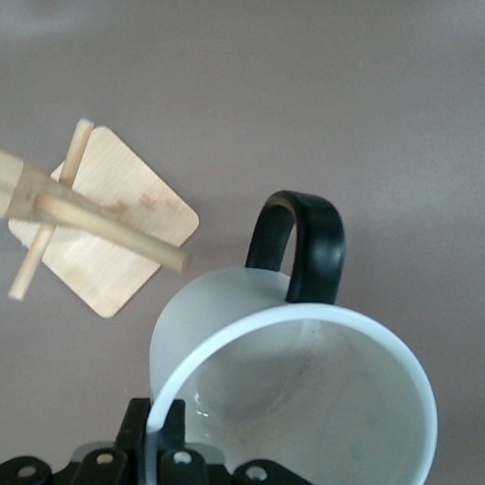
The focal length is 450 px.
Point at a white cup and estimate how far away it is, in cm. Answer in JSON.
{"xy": [310, 387], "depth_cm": 20.9}
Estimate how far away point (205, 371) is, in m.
0.224
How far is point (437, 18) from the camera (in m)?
0.516
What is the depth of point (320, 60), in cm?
51.4
